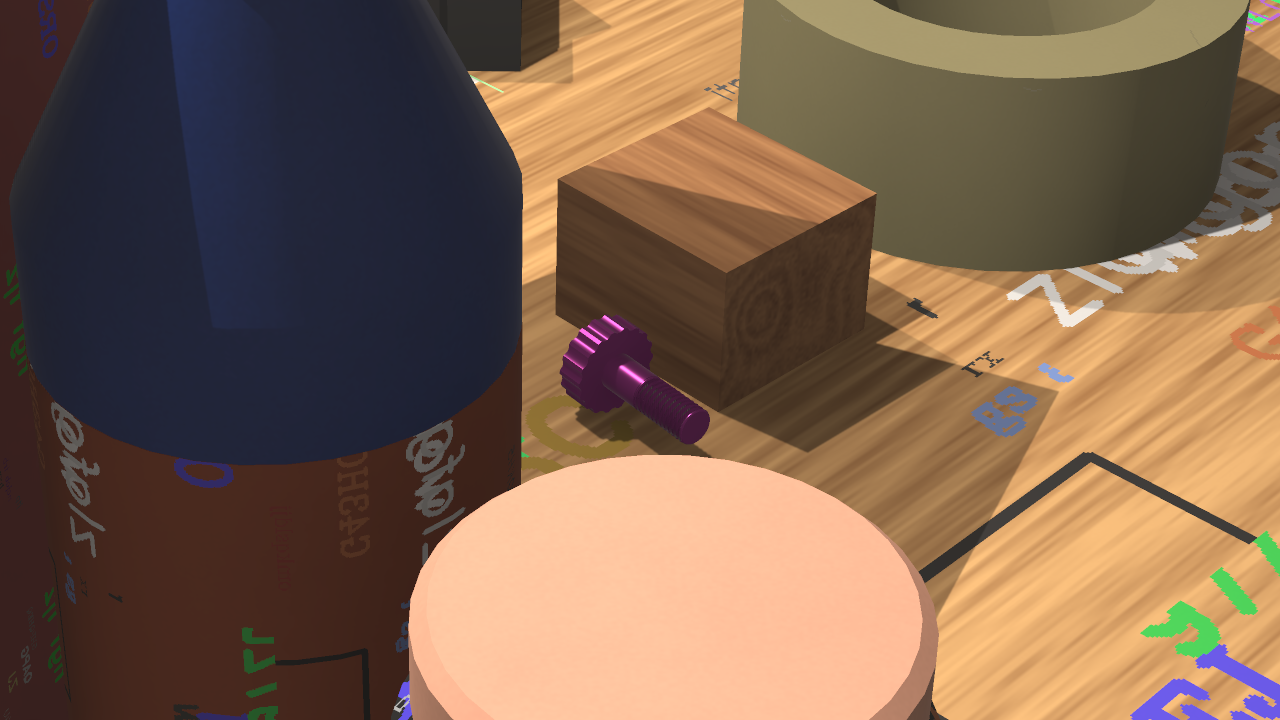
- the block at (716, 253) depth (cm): 53.8
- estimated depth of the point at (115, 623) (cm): 35.5
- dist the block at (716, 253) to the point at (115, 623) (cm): 20.8
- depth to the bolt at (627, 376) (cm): 53.8
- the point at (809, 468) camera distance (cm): 53.7
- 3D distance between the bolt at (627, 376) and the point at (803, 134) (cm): 9.2
